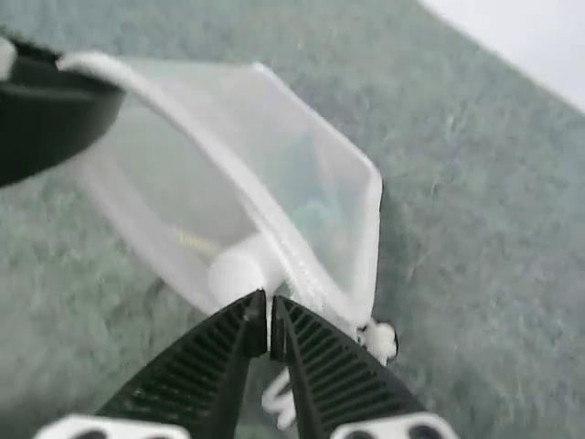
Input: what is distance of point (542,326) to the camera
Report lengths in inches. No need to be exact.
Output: 10
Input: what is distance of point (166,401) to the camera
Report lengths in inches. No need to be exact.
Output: 3
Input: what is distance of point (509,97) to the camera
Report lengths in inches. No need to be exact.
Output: 13
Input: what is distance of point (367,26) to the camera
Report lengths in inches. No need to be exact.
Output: 14
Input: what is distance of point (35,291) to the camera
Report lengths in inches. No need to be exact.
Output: 10
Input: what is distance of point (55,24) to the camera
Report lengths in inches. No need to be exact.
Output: 13
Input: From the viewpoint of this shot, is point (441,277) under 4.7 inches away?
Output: Nope
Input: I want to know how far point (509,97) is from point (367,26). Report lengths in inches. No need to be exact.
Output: 5
